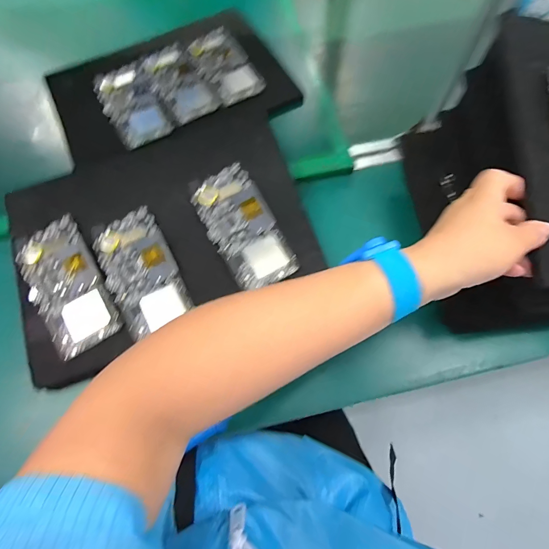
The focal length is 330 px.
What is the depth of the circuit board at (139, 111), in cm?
48.3
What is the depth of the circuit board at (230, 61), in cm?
50.6
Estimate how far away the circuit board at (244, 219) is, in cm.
38.7
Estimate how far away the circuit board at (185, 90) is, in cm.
49.8
